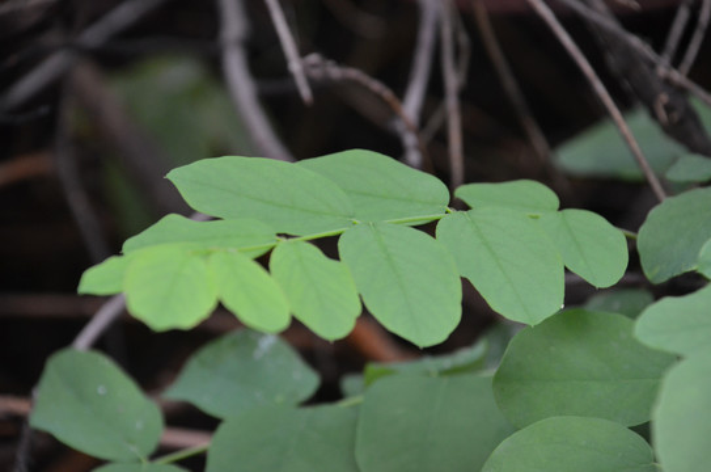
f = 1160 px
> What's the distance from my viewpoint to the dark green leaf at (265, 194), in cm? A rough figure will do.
around 26 cm
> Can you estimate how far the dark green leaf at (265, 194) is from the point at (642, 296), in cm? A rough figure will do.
around 12 cm
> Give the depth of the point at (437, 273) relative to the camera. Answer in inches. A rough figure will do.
around 10 in
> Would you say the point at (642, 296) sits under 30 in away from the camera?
yes
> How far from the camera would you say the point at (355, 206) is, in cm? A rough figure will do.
around 26 cm
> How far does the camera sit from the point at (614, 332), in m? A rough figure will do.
around 0.26 m
